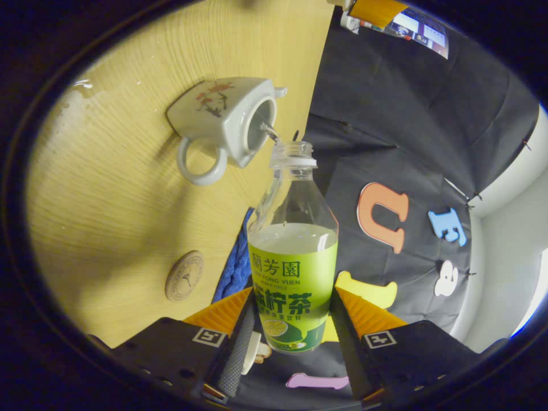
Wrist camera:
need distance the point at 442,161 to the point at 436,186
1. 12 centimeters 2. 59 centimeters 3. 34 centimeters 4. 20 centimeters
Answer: 4
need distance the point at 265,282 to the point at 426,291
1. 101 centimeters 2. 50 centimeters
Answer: 1
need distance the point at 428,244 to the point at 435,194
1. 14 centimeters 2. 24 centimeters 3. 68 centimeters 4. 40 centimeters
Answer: 4
